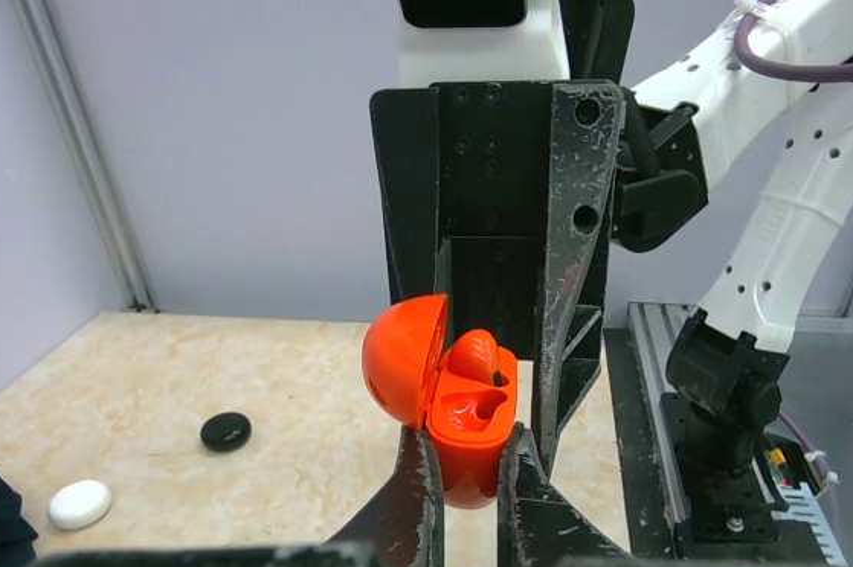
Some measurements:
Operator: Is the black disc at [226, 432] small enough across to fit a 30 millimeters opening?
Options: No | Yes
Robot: No
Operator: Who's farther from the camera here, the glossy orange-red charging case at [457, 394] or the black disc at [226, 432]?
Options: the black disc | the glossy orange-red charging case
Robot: the black disc
